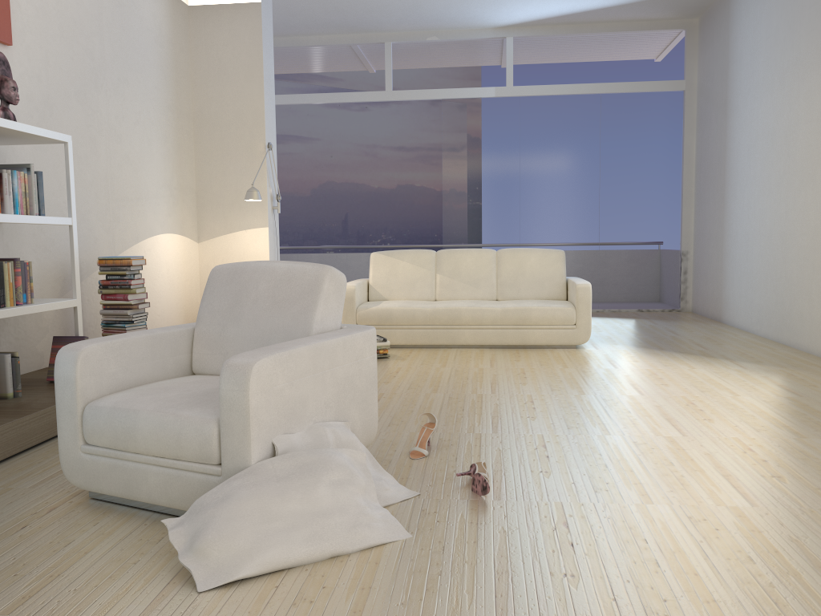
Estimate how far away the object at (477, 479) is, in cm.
270.6
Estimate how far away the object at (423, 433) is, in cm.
317.7
